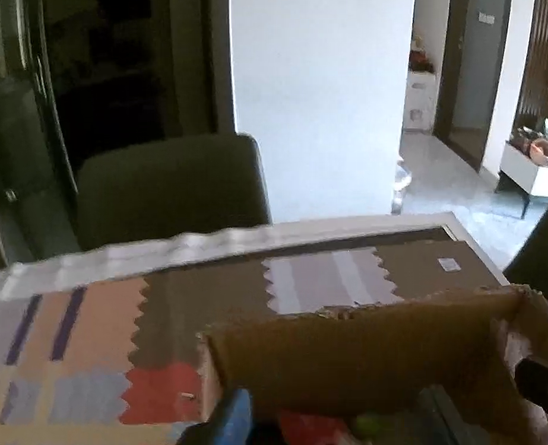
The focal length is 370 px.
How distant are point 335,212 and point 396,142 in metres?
0.373

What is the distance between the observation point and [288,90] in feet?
3.947

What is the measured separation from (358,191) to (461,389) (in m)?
1.199

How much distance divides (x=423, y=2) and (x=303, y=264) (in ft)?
12.448

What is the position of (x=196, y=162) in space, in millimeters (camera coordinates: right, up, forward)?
(-144, 114, 659)

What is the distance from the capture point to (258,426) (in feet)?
0.871

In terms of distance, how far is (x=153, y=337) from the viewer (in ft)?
1.315

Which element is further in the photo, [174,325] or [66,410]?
[174,325]

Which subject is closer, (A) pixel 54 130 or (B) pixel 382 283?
(B) pixel 382 283

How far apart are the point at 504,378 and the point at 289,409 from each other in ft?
0.586

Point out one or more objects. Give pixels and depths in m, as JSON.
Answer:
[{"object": "cardboard box", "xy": [368, 347], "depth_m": 0.225}]

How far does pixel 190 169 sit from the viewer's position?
0.659 m

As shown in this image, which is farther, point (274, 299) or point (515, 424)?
point (274, 299)

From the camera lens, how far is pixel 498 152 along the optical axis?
2225mm

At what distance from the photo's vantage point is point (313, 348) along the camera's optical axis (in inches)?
8.61

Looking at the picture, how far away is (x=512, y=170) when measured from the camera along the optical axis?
2.010m

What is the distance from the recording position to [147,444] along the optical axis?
284mm

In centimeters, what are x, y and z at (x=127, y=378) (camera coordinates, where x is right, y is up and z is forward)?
(-16.6, -15.9, 35.1)
